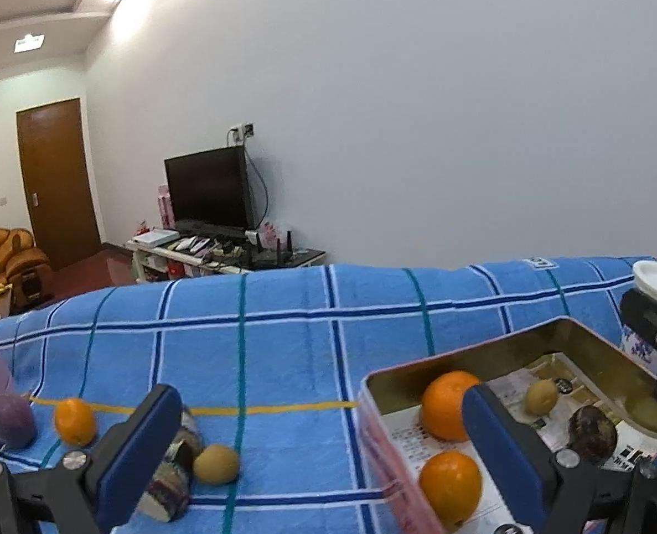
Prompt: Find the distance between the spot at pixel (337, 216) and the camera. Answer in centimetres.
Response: About 152.3 cm

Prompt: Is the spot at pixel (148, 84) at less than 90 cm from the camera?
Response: No

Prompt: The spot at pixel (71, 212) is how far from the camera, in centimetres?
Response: About 329.4 cm

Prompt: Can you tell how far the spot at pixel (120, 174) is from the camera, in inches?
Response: About 112.6 in

